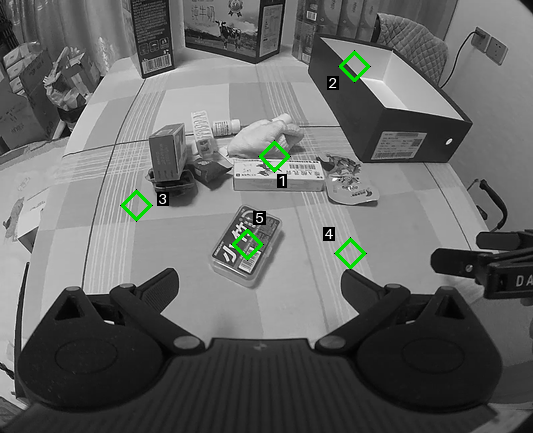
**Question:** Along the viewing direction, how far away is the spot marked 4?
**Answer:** Looks like 0.305 meters.

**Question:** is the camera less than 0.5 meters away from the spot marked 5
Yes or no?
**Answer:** yes

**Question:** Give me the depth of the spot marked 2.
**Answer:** 0.565 meters from the camera.

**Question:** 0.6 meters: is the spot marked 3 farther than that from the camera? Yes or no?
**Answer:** no

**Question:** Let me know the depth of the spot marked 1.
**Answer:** Somewhere near 0.371 meters.

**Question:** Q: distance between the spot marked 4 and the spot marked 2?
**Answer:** Looks like 0.543 meters.

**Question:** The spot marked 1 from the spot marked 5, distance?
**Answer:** My estimate is 0.161 meters.

